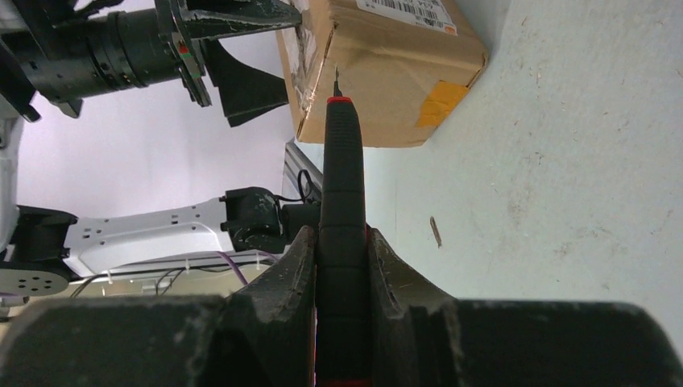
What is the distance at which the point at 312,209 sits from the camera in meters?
0.524

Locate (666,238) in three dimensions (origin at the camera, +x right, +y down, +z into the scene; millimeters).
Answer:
(142, 19, 151)

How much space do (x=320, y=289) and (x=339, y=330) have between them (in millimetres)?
14

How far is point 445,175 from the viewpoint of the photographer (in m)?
0.288

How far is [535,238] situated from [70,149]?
78.8 centimetres

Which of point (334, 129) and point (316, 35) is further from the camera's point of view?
point (316, 35)

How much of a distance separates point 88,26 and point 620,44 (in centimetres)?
34.8

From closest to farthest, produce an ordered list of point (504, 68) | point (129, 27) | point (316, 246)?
point (316, 246)
point (504, 68)
point (129, 27)

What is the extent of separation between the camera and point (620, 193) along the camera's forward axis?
16.8cm

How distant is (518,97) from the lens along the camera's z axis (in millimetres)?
221

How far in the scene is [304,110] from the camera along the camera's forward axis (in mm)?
234

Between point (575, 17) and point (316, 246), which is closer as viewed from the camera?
point (316, 246)

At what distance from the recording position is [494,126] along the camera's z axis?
0.788 feet

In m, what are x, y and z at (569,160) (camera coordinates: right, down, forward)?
(0.125, -0.018, 0.190)

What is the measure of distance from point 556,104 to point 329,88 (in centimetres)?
13.4

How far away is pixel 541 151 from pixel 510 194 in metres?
0.035

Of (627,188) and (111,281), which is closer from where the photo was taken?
(627,188)

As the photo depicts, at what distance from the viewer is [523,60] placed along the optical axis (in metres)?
0.217

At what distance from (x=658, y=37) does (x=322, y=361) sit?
195mm

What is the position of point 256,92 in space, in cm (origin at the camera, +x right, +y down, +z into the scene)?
(-8.7, -10.0, 34.1)

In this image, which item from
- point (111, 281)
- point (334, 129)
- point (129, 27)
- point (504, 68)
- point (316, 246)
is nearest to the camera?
point (316, 246)

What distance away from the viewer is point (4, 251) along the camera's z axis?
15.43 inches

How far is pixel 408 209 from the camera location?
340mm
